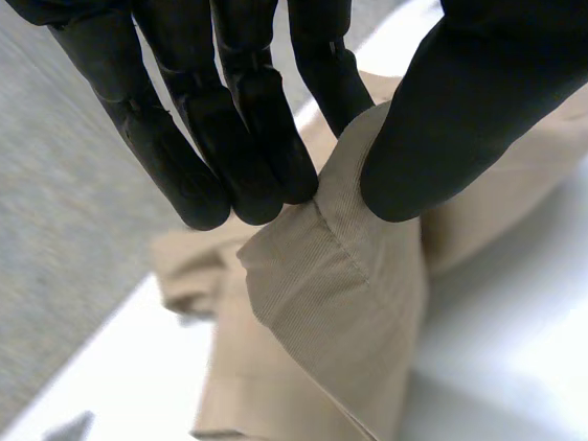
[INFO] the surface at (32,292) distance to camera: 21 inches.
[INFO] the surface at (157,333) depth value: 19 inches.
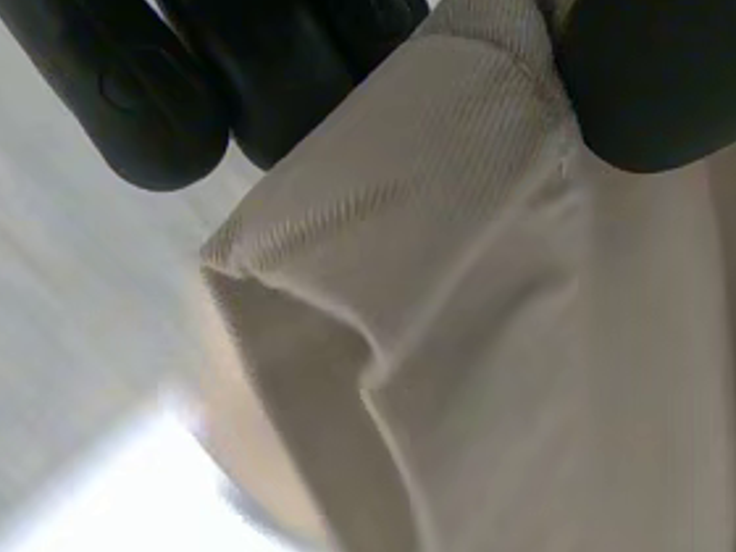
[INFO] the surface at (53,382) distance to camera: 25 inches.
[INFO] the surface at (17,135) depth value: 24 inches.
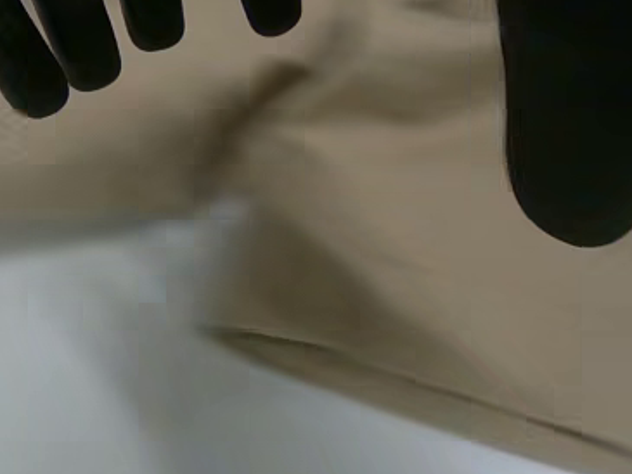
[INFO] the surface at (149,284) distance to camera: 11 inches.
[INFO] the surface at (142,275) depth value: 11 inches.
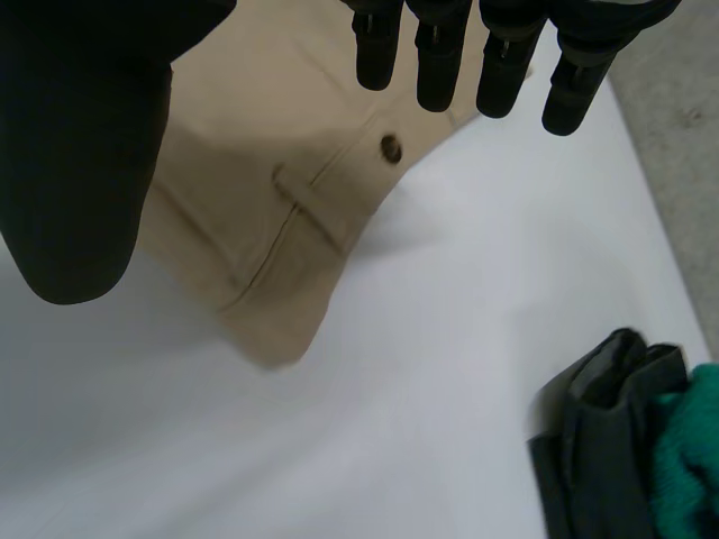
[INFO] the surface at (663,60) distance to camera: 23 inches.
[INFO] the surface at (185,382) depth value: 7 inches.
